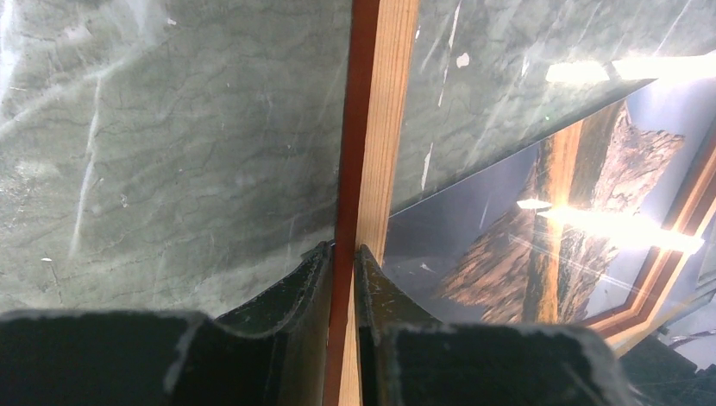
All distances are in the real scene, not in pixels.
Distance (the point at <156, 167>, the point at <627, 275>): 38cm
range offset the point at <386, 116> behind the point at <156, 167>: 3cm
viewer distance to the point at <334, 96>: 14cm
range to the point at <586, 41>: 19cm
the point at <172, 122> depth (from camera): 12cm
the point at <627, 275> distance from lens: 33cm
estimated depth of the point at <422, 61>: 15cm
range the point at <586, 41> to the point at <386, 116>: 13cm
